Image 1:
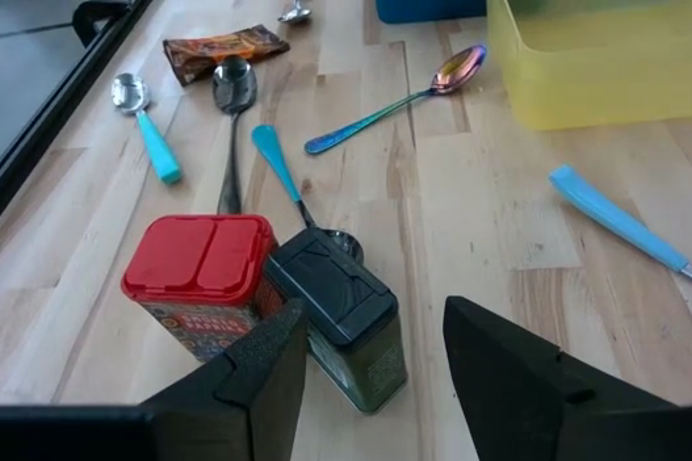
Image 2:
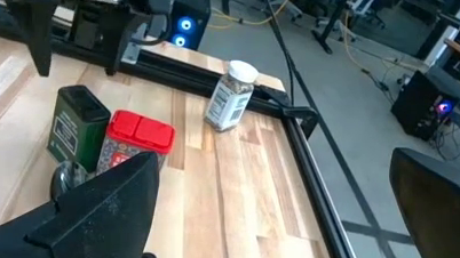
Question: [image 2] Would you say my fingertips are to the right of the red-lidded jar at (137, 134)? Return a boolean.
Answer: true

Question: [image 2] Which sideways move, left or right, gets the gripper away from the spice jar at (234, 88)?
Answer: right

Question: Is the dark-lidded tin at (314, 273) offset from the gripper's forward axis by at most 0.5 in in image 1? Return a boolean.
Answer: false

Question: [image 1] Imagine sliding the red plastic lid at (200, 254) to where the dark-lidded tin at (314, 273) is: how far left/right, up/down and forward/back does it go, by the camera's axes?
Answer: right by 2.1 in, down by 0.3 in, back by 0.7 in

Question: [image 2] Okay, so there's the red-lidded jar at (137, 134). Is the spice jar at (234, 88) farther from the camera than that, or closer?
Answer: farther

